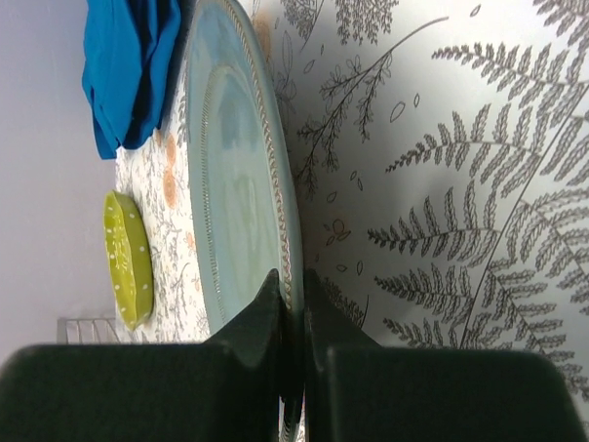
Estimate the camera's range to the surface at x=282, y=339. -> About 9.9 centimeters.
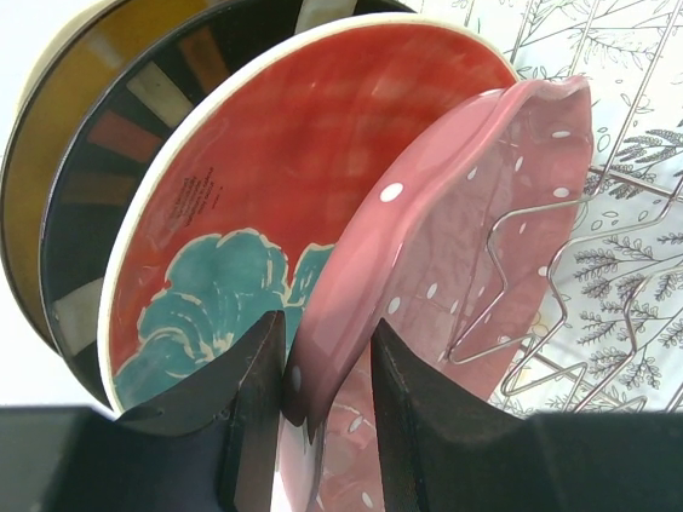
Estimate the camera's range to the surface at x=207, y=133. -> About 13.7 centimeters.
